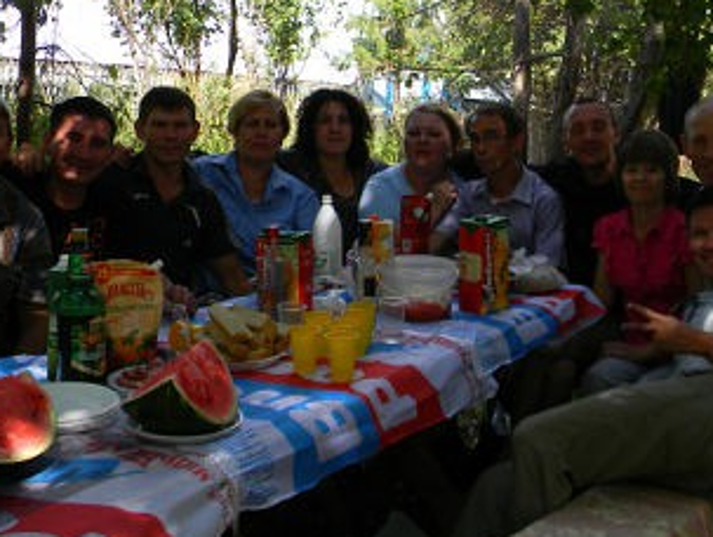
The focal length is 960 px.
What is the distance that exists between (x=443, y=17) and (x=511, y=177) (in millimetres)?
21205

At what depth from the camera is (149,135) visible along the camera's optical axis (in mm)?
3974

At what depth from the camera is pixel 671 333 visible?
3.10 m

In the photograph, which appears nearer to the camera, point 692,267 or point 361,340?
point 361,340

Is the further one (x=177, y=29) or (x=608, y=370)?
(x=177, y=29)

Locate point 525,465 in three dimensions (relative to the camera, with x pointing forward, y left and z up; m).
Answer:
(2.92, -0.51, -0.58)

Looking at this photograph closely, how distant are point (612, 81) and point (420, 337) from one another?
16.3 meters

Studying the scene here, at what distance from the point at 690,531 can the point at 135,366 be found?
1633 millimetres

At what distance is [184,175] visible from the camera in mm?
4105

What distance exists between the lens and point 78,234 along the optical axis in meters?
2.63

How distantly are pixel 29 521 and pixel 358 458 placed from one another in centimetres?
93

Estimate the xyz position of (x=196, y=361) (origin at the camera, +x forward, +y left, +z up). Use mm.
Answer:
(2145, 356, -204)

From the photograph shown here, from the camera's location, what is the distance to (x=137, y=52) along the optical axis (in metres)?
17.2

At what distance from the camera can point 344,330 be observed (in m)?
2.61

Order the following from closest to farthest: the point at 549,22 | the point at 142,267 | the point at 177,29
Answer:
the point at 142,267
the point at 177,29
the point at 549,22

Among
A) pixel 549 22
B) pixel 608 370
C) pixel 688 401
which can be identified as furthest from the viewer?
pixel 549 22

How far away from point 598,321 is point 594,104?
1.08 meters

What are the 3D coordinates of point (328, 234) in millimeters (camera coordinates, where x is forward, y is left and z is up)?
(3571, 106, 131)

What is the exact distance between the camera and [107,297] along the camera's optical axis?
2.42m

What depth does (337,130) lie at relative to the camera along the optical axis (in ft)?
15.9

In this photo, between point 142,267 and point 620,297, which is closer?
point 142,267

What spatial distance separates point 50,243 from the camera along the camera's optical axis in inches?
138

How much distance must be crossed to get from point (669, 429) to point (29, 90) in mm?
4856
